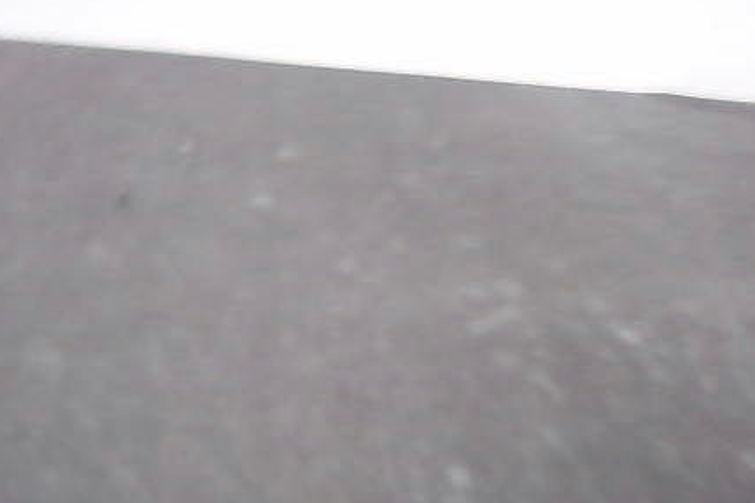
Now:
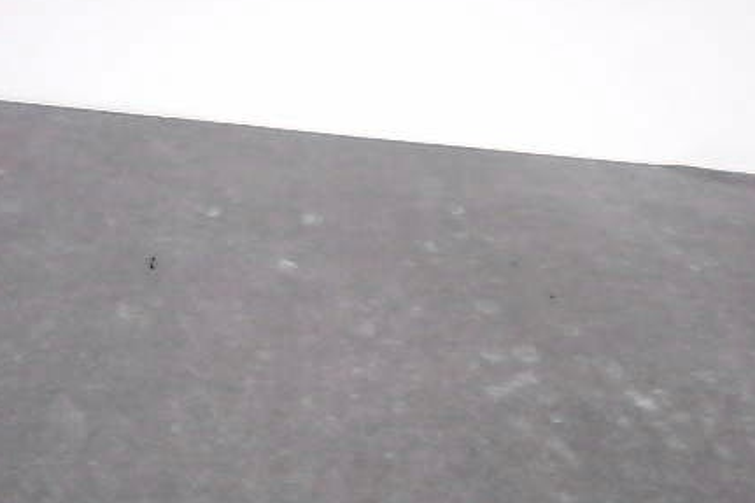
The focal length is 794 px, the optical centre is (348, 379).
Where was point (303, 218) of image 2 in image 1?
[278, 152]
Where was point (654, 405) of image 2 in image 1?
[638, 337]
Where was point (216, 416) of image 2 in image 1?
[196, 356]
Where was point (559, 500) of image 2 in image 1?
[543, 433]
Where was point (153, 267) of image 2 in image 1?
[125, 205]
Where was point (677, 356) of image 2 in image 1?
[660, 288]
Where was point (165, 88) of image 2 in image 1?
[132, 17]
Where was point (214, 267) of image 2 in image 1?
[189, 204]
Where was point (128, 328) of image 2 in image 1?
[102, 268]
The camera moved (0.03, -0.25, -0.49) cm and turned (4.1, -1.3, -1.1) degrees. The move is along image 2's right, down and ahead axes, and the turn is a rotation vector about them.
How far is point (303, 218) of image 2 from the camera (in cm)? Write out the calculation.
Same point in image 1: (278, 152)
Lens distortion: small
Without the rotation = (278, 152) rotated by (-4.1, 1.3, 1.1) degrees = (301, 212)
Disparity in y = 212 - 218 = -6 px, too small to triangulate
Depth by eye ~ 54.8 cm
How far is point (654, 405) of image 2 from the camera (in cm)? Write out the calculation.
Same point in image 1: (638, 337)
Lens distortion: small
Without the rotation = (638, 337) rotated by (-4.1, 1.3, 1.1) degrees = (659, 400)
Disparity in x = 659 - 654 = 5 px, too small to triangulate
Depth by eye ~ 39.7 cm
